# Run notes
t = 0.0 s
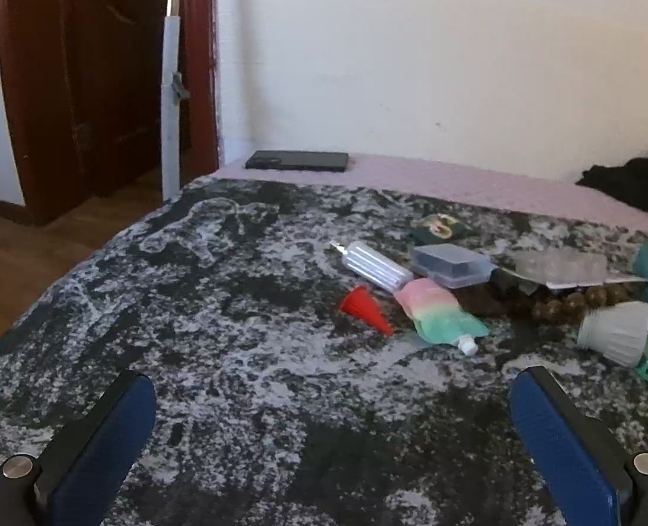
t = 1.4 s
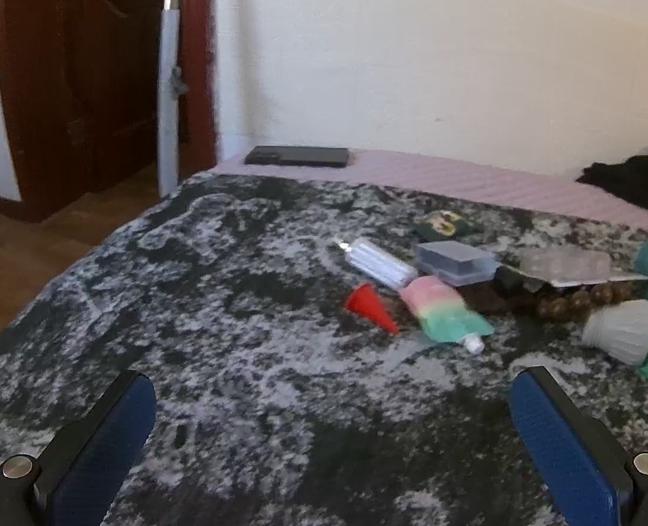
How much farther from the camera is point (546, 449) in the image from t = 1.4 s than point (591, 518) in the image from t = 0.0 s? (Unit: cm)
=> 2.6 cm.
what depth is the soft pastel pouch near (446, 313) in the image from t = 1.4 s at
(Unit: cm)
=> Approximately 32.8 cm.
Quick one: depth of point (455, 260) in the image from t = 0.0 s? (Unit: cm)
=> Approximately 37.2 cm.
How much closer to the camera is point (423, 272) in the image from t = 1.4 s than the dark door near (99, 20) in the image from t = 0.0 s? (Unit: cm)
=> 79.0 cm.
